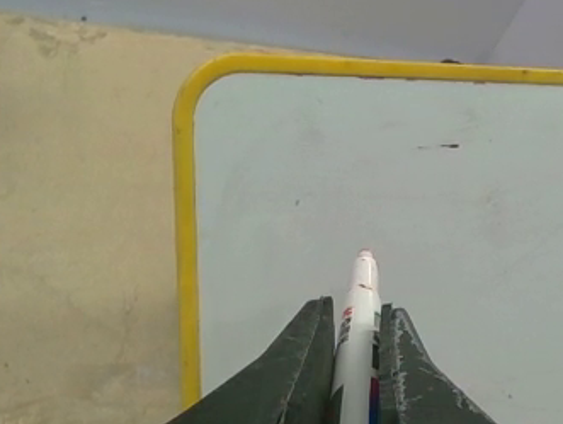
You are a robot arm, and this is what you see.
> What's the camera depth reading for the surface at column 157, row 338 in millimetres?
about 386 mm
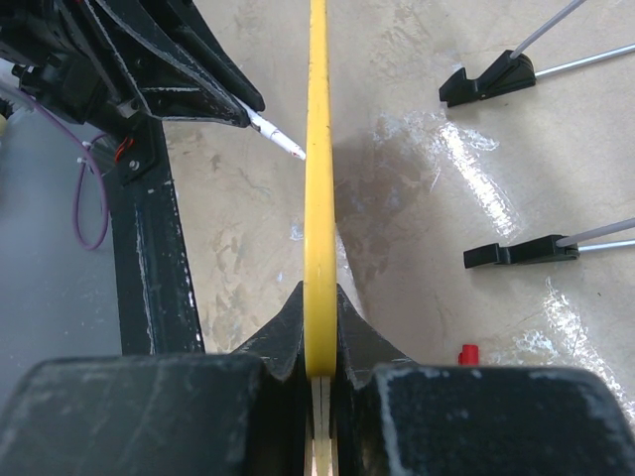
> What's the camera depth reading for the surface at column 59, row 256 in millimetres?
about 563 mm
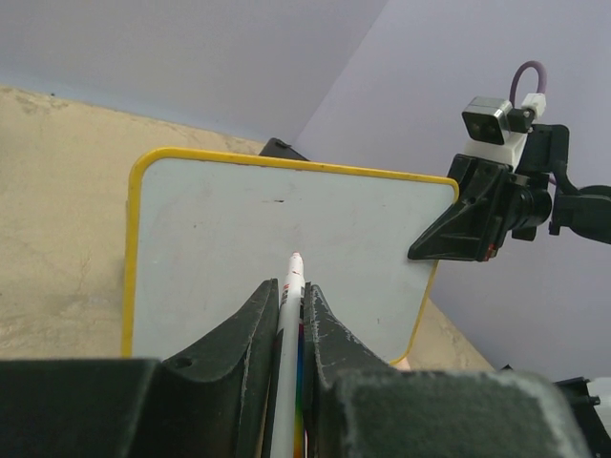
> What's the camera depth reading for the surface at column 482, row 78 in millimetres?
about 746 mm
